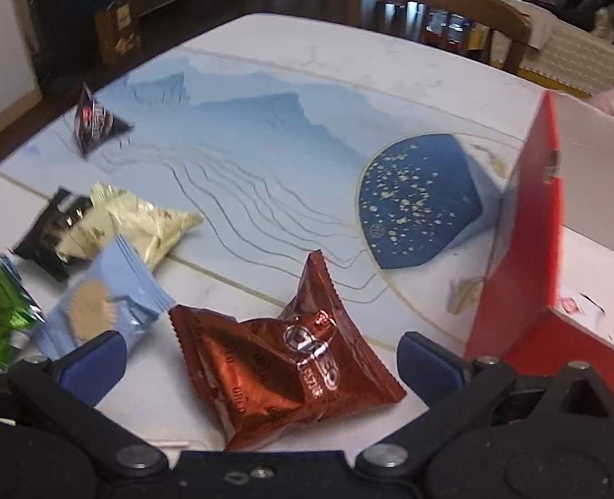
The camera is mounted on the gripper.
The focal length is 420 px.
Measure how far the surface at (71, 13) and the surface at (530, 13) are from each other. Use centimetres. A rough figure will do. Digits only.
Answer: 220
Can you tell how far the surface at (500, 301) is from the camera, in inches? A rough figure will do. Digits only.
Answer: 8
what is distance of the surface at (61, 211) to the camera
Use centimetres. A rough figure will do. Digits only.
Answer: 25
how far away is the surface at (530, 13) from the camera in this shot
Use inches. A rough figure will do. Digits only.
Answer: 55
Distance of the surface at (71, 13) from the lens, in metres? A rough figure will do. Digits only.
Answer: 1.67
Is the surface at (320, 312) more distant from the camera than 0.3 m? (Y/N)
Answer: N
